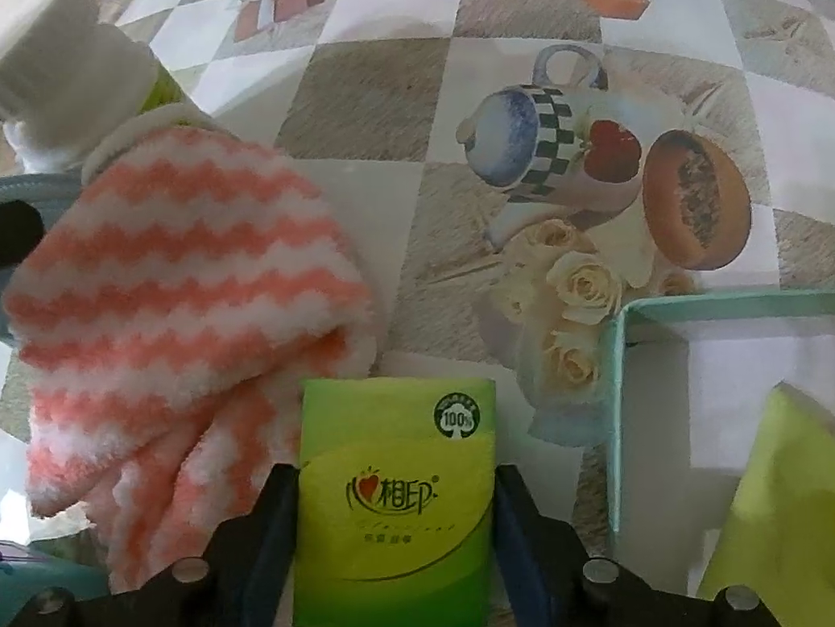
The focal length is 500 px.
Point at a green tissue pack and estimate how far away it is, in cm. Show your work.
Location: (395, 455)
Edges: (299, 502), (490, 511)
Apparent size = sqrt((490 - 299)**2 + (511 - 502)**2) = 191 px
Actual size ~ 4.2 cm
Distance = focal length * actual size / apparent size = 500 * 4.2 / 191 = 11.0 cm
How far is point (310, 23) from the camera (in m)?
0.20
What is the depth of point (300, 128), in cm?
17.6
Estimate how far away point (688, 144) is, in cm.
13.5
